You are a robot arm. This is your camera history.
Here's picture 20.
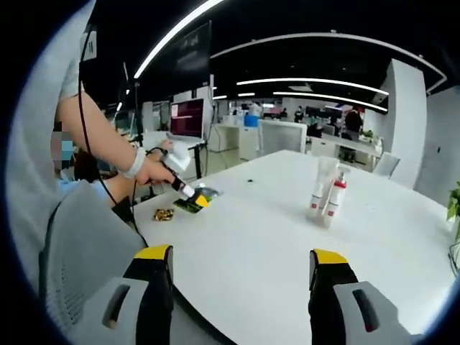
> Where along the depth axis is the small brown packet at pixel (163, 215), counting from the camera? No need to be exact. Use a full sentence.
The small brown packet at pixel (163, 215) is at a depth of 42 cm.
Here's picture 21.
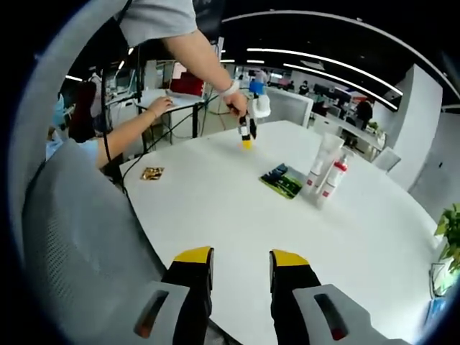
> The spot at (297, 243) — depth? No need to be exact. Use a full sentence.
From the lens, the spot at (297, 243) is about 28 cm away.
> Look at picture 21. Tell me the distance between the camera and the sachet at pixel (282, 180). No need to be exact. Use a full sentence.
The camera is separated from the sachet at pixel (282, 180) by 44 cm.
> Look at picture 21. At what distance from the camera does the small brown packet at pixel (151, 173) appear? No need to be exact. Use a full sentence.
The photo places the small brown packet at pixel (151, 173) at a depth of 40 cm.
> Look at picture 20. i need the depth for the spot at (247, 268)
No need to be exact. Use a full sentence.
The spot at (247, 268) sits 27 cm from the camera.
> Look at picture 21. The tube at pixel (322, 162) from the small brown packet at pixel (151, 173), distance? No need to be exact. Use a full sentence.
In the real scene, the tube at pixel (322, 162) and the small brown packet at pixel (151, 173) are separated by 48 cm, point to point.
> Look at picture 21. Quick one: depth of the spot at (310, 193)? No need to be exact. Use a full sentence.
The depth of the spot at (310, 193) is 38 cm.
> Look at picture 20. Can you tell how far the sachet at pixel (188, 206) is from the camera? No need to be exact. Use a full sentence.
The range from the camera to the sachet at pixel (188, 206) is 46 cm.
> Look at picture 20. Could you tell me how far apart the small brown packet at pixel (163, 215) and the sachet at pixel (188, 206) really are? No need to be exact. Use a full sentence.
The small brown packet at pixel (163, 215) and the sachet at pixel (188, 206) are 9 cm apart.
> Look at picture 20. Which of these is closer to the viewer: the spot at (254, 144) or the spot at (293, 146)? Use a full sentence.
Between the spot at (293, 146) and the spot at (254, 144), the nearer to the camera turns out to be the spot at (293, 146).
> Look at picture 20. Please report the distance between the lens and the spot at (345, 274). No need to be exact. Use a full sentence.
Measured from the camera, the spot at (345, 274) is 6 cm away.
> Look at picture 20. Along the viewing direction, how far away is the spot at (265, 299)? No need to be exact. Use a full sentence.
The range from the camera to the spot at (265, 299) is 20 cm.
